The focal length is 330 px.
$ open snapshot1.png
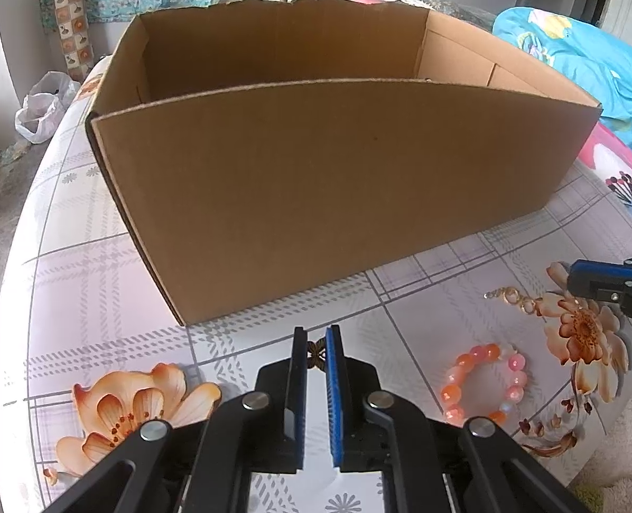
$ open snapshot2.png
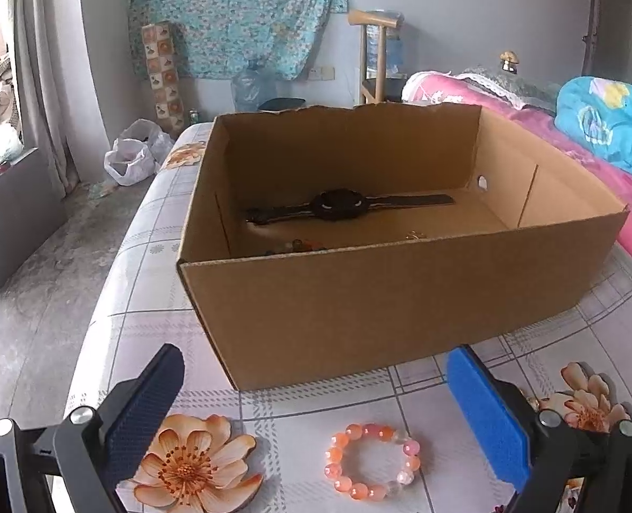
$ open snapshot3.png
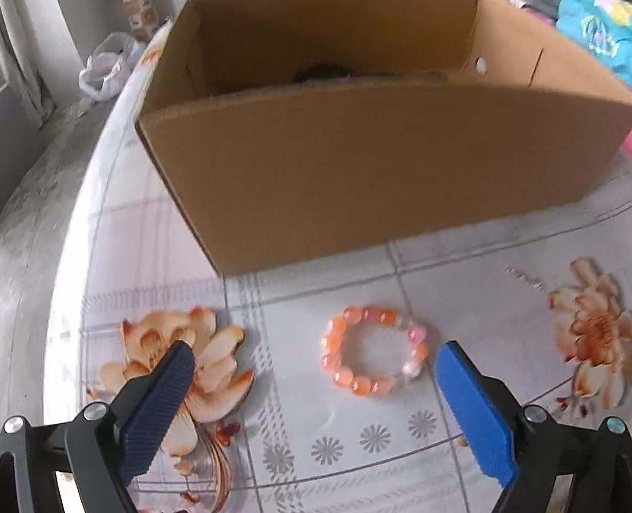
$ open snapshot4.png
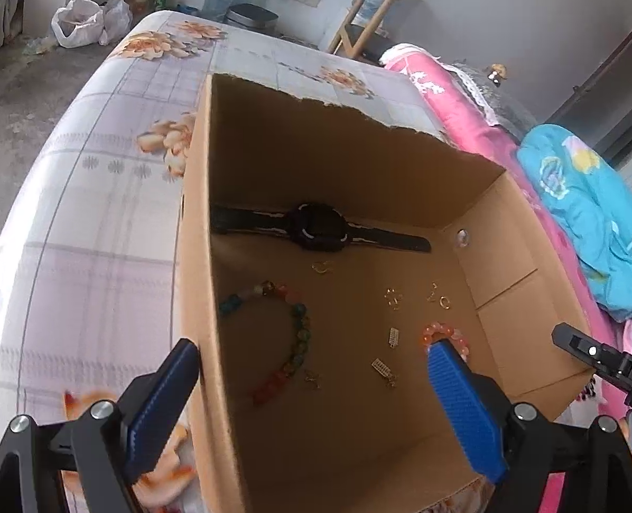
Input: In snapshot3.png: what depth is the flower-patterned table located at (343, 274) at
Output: 19.0 centimeters from the camera.
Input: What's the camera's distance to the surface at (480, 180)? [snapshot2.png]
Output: Approximately 36.3 centimeters.
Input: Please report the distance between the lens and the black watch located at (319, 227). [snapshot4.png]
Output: 26.4 centimeters or so.
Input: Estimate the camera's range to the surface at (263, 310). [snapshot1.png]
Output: Estimated at 16.4 centimeters.
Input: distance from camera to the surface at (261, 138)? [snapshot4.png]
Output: That's 21.4 centimeters.
